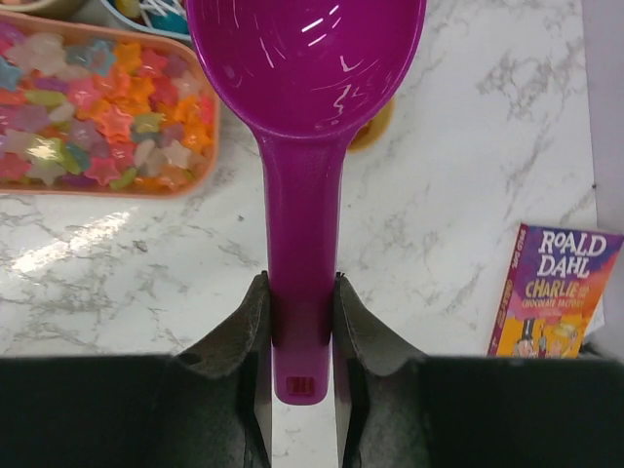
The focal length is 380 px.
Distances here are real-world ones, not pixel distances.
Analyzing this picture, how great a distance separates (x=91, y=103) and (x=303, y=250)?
0.707 ft

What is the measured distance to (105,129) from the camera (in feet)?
0.837

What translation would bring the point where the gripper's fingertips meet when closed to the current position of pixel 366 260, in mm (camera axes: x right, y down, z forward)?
(56, 4, 224)

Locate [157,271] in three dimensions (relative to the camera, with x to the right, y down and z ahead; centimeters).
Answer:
(-12.6, 3.0, 31.3)

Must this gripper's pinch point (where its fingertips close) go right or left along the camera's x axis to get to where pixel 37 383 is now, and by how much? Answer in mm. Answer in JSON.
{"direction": "left", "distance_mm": 22}

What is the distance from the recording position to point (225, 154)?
1.004 ft

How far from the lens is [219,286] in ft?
1.091

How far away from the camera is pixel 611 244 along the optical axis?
17.26 inches

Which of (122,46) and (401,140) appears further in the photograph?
(401,140)

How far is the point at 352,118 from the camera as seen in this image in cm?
9.7

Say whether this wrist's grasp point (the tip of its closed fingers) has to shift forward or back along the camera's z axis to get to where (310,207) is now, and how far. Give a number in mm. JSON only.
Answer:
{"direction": "back", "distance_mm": 41}

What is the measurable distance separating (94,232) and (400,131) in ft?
0.891

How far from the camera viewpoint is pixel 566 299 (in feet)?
1.488

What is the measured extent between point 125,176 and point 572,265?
0.476 m

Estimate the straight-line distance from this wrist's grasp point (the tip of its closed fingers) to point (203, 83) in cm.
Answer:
19.3

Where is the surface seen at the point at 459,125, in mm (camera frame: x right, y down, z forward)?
(145, -106, 367)

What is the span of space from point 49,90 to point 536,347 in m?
0.546

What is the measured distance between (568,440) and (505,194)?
42.6 centimetres

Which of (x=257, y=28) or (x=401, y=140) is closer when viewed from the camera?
(x=257, y=28)

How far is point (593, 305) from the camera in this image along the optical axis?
0.464m

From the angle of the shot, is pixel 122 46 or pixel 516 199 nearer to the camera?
pixel 122 46

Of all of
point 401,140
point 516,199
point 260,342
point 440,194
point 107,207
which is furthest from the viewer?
point 516,199

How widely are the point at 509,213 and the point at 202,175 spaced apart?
1.078ft

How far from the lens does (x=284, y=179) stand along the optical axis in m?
0.104

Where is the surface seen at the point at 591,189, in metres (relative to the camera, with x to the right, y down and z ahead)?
(0.332, -0.054, 0.446)

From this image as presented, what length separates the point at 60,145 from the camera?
0.250 meters

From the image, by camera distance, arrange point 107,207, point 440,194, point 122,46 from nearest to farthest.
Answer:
1. point 122,46
2. point 107,207
3. point 440,194
